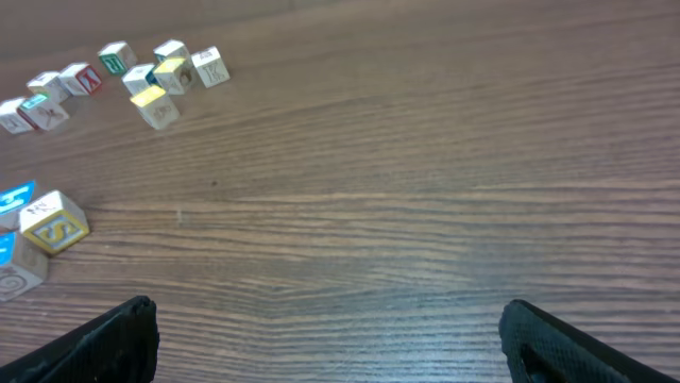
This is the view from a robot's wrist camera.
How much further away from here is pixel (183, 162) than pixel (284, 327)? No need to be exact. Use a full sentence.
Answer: The additional distance from the camera to pixel (183, 162), beyond pixel (284, 327), is 5 in.
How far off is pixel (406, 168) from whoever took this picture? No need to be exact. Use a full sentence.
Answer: Pixel (406, 168) is at a depth of 10 in.
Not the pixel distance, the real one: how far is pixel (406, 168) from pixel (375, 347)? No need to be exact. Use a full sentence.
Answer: Measured in 3D, the distance from pixel (406, 168) to pixel (375, 347) is 5 in.
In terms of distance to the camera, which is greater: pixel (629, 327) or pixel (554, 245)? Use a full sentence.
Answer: Of pixel (629, 327) and pixel (554, 245), the more remote from the camera is pixel (554, 245).
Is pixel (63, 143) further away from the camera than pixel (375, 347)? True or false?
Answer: true
